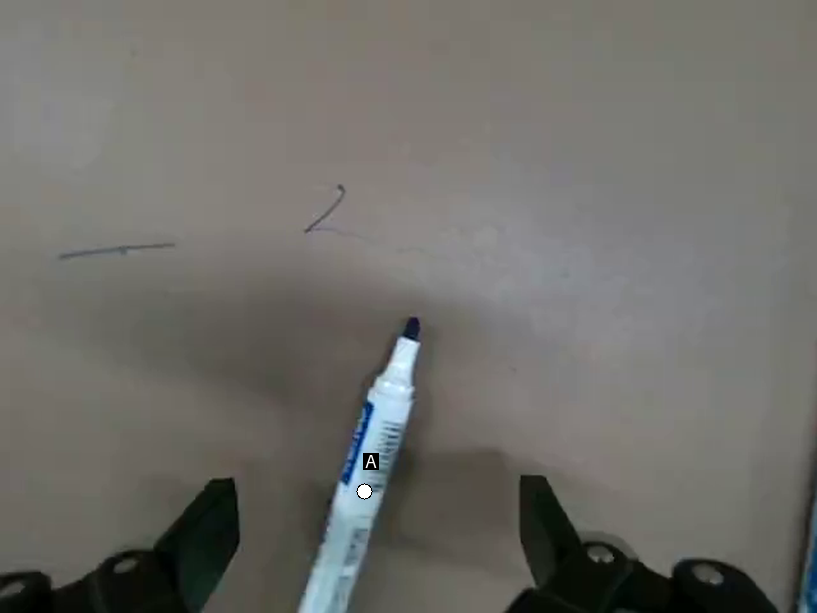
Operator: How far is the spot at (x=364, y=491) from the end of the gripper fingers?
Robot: Roughly 0.4 in.
